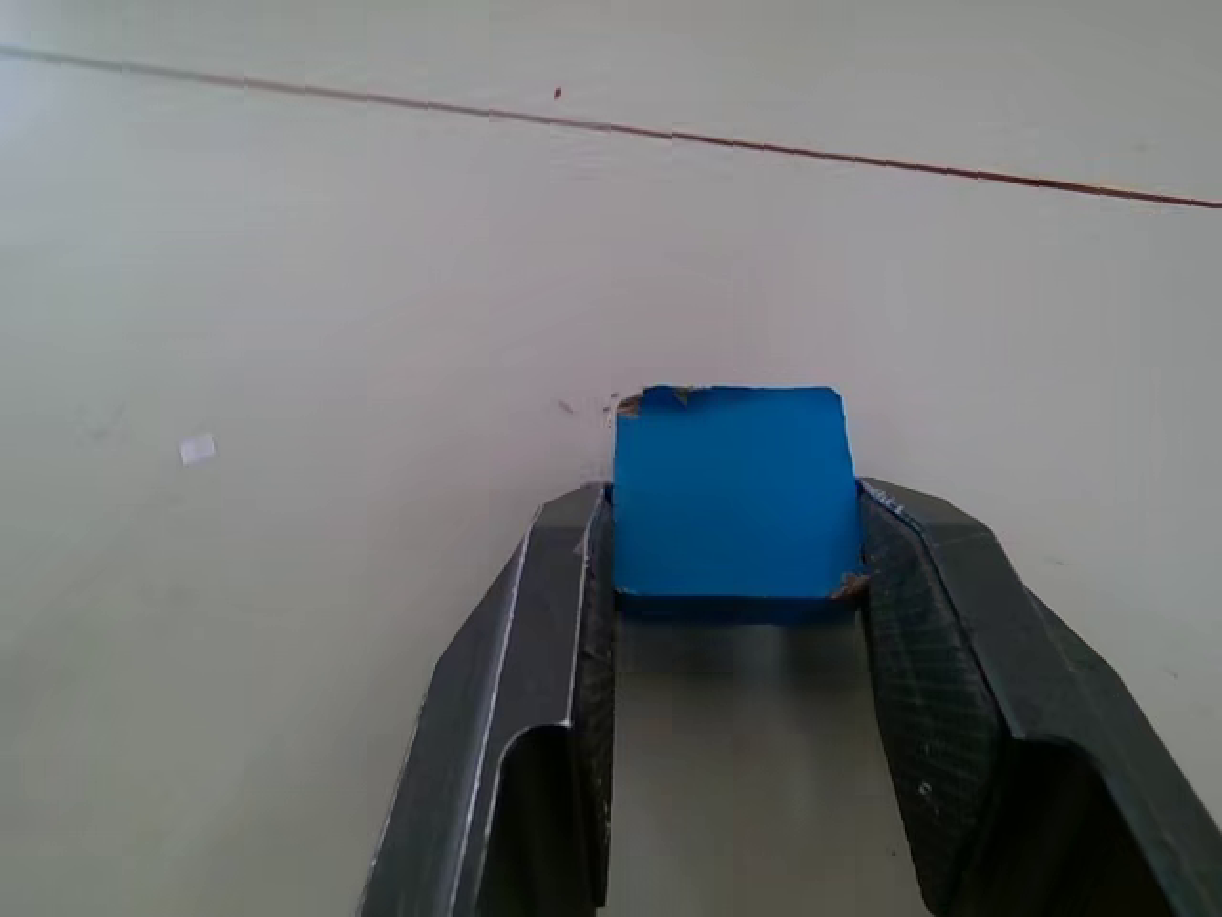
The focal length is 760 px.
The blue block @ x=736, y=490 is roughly 30 millimetres across.
